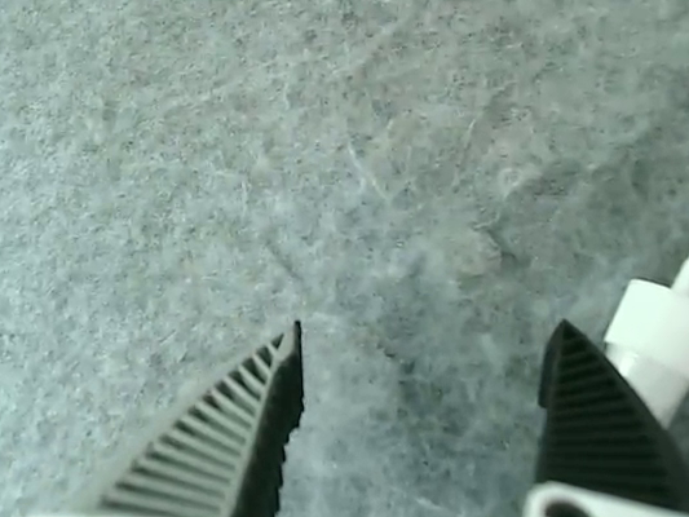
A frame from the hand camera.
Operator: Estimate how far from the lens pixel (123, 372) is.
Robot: Roughly 17.5 cm
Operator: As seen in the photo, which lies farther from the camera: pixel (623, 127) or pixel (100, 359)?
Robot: Pixel (100, 359)
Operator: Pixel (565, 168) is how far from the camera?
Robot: Roughly 15.6 cm
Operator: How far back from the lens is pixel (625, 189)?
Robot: Roughly 15.0 cm
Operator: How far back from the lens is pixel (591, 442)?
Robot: Roughly 9.1 cm
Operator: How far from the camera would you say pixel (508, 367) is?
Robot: Roughly 14.5 cm
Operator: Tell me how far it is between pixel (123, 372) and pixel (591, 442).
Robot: Roughly 13.3 cm
